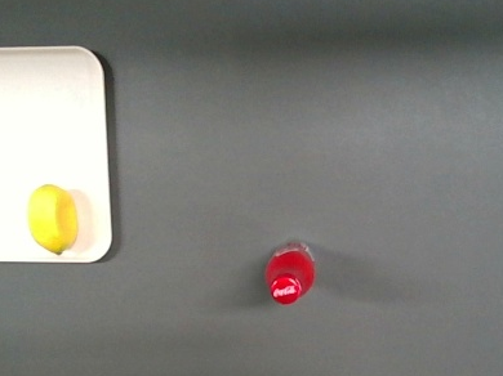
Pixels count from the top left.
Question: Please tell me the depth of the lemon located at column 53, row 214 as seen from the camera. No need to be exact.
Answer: About 23 in

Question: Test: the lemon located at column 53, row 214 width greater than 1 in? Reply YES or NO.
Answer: YES

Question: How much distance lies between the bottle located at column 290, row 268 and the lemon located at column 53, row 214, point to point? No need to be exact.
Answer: About 12 in

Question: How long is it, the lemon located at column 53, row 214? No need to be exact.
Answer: About 3 in

